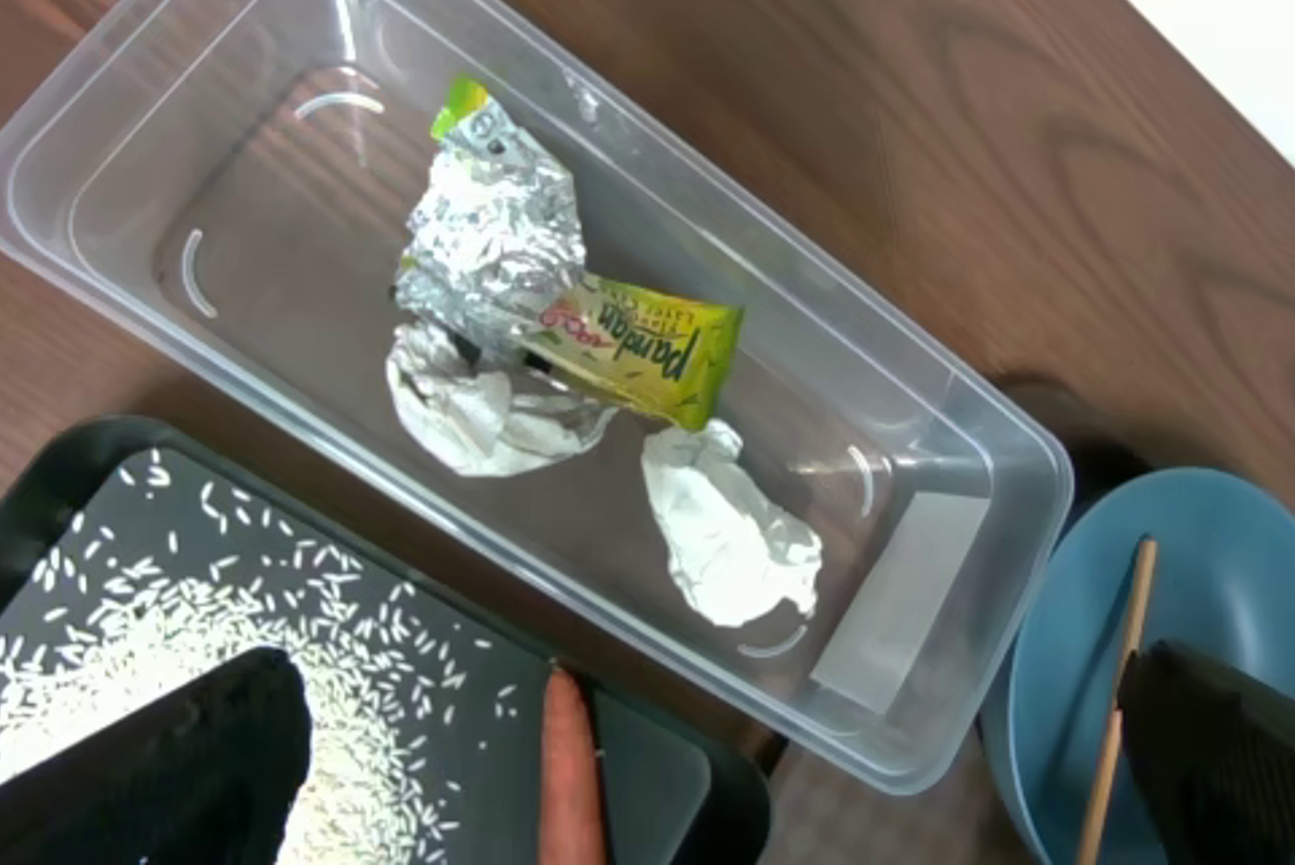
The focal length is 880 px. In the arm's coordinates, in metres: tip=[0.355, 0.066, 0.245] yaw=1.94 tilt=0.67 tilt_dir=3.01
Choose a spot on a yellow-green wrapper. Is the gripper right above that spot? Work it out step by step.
Yellow-green wrapper: at (639, 340)
Spot straight below the gripper: (471, 548)
Offset right in the image: about 0.055 m
Offset up in the image: about 0.075 m
Image right, in the arm's axes = (cos(yaw), sin(yaw)) = (cos(1.94), sin(1.94)) = (-0.361, 0.933)
Image up, in the arm's axes = (-sin(yaw), cos(yaw)) = (-0.933, -0.361)
Move = offset right * image right + offset up * image up = 0.055 * (-0.361, 0.933) + 0.075 * (-0.933, -0.361) = (-0.090, 0.024) m
Target = tip + move = (0.355, 0.066) + (-0.090, 0.024) = (0.265, 0.090) m
Distance to move = sqrt((-0.090)^2 + 0.024^2) = 0.093 m
Lined up (within 0.02 m)? 0.093 >= 0.02, so no
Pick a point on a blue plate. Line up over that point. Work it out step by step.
Blue plate: at (1245, 591)
Spot straight below the gripper: (471, 548)
Offset right in the image: about 0.374 m
Offset up in the image: about -0.027 m
Image right, in the arm's axes = (cos(yaw), sin(yaw)) = (cos(1.94), sin(1.94)) = (-0.361, 0.933)
Image up, in the arm's axes = (-sin(yaw), cos(yaw)) = (-0.933, -0.361)
Move = offset right * image right + offset up * image up = 0.374 * (-0.361, 0.933) + (-0.027) * (-0.933, -0.361) = (-0.110, 0.359) m
Target = tip + move = (0.355, 0.066) + (-0.110, 0.359) = (0.245, 0.425) m
Distance to move = sqrt((-0.110)^2 + 0.359^2) = 0.375 m
Lined up to begin with (within 0.02 m)? 0.375 >= 0.02, so no
